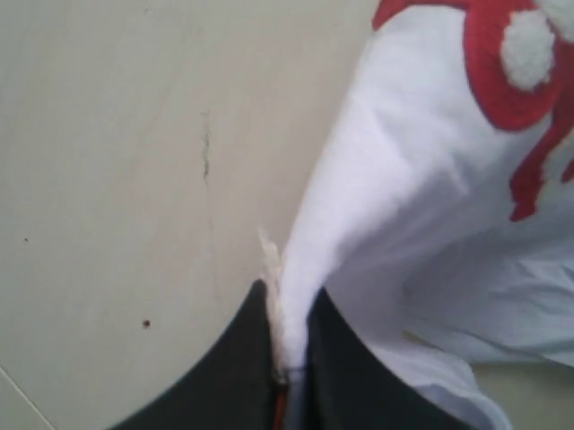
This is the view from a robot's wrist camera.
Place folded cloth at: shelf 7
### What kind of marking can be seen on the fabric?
The fabric has bold red shapes on it, with some white patches among them.

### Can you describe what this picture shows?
A dark gripper is pinching a piece of white fabric with red designs above a plain, pale surface with a few dark marks.

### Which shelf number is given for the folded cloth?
The folded cloth should go on shelf 7.

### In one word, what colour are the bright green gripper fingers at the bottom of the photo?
Black

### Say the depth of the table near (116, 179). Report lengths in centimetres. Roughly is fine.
43 cm

